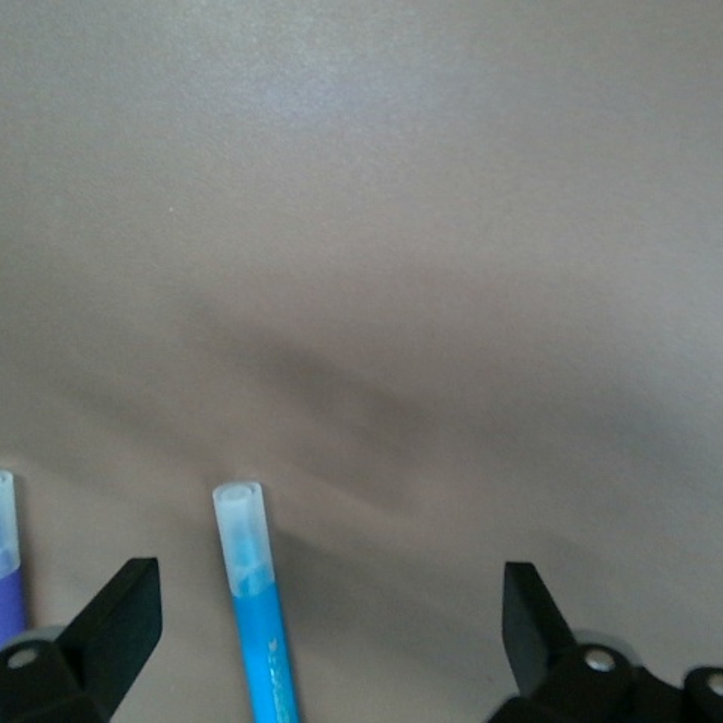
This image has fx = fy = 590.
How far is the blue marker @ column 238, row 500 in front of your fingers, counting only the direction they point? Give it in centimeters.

About 2.4 centimeters

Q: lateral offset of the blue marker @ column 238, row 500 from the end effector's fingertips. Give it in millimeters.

Left by 33 millimeters

